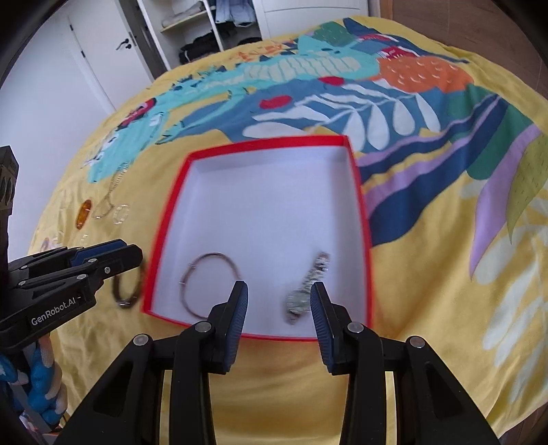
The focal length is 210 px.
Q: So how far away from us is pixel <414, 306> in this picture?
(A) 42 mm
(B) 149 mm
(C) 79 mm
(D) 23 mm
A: B
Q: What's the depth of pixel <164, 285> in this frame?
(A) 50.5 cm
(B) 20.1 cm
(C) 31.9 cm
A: B
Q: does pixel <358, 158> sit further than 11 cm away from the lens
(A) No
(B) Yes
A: B
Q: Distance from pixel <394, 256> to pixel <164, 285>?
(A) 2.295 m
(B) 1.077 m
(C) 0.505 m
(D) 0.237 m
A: D
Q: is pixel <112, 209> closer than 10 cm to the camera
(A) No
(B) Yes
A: A
